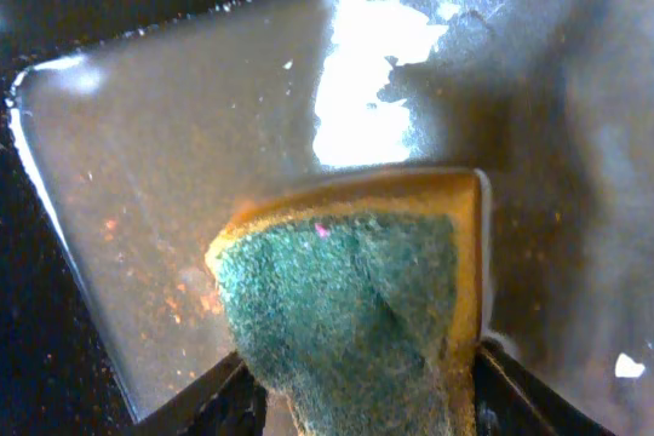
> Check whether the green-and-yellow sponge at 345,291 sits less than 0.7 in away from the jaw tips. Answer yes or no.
No
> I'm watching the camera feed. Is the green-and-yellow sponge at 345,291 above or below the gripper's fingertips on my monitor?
Above
